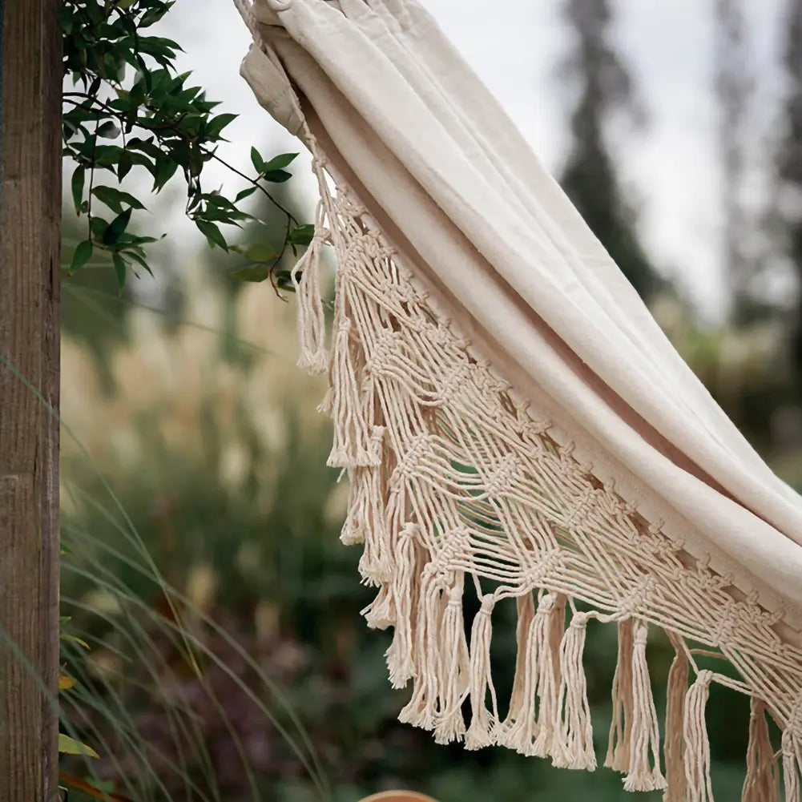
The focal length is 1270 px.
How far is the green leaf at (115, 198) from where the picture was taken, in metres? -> 0.964m
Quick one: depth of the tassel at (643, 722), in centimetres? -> 85.4cm
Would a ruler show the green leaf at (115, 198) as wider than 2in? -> no
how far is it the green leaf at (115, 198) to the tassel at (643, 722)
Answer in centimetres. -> 54.0cm
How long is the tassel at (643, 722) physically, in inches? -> 4.4in
